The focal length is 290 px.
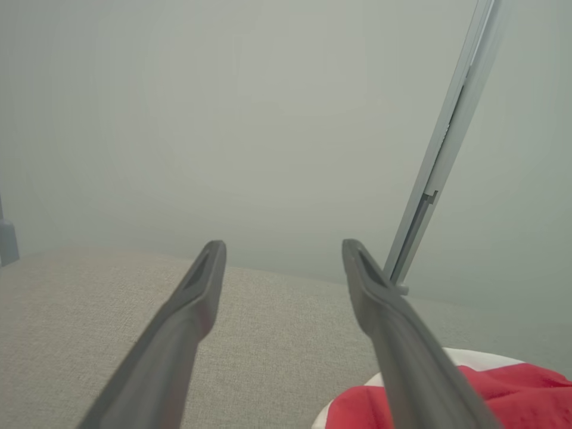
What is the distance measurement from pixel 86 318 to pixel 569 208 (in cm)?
98.5

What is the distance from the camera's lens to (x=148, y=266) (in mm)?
413

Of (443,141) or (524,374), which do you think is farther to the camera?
(443,141)

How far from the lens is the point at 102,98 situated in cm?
60.9

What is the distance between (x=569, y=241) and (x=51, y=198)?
4.172 ft

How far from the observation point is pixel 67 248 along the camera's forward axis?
427 mm

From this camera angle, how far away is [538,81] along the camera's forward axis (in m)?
0.611

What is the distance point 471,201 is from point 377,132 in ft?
0.948

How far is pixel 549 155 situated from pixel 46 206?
46.17 inches

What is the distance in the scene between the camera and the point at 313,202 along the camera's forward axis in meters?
0.686

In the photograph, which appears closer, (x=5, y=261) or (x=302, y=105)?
(x=302, y=105)

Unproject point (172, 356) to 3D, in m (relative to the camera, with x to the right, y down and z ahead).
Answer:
(-0.026, 0.032, 0.065)

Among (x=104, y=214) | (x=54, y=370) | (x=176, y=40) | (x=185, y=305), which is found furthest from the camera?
(x=104, y=214)

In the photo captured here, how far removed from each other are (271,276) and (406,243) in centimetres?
43.0

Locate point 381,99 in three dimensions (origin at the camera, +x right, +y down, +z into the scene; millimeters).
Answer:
(199, -241, 623)

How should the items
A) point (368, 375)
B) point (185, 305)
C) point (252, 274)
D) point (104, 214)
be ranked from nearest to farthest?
1. point (185, 305)
2. point (368, 375)
3. point (252, 274)
4. point (104, 214)

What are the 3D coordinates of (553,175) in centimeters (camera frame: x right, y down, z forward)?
(62.6, -9.2, 66.6)

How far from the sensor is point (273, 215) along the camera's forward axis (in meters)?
0.694

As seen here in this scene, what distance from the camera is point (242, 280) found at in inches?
16.38

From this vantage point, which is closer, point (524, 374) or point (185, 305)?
point (185, 305)

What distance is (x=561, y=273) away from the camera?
0.736m

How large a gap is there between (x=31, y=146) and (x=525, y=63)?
42.30 inches

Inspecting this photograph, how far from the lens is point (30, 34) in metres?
0.567
